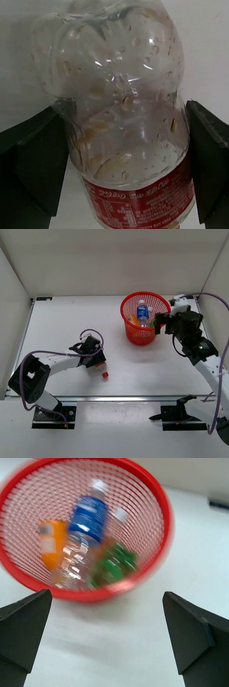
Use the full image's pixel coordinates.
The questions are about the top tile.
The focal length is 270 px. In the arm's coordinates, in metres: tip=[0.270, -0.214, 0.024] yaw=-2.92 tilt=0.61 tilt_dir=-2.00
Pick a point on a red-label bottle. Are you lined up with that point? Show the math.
Red-label bottle: pixel (120, 107)
Spot straight below the gripper: (129, 105)
Error right in the image ≈ -0.015 m
Error up in the image ≈ 0.020 m
Image right, in the arm's axes = (cos(yaw), sin(yaw)) = (cos(-2.92), sin(-2.92)) = (-0.976, -0.220)
Image up, in the arm's axes = (-sin(yaw), cos(yaw)) = (0.220, -0.976)
Move = error right · image right + error up · image up = -0.015 · (-0.976, -0.220) + 0.020 · (0.220, -0.976) = (0.019, -0.016) m
New position = tip + move = (0.270, -0.214) + (0.019, -0.016) = (0.289, -0.230) m
Distance to move = √(0.019² + (-0.016)²) = 0.025 m
Lined up (within 0.02 m)? 0.025 ≥ 0.02, so no
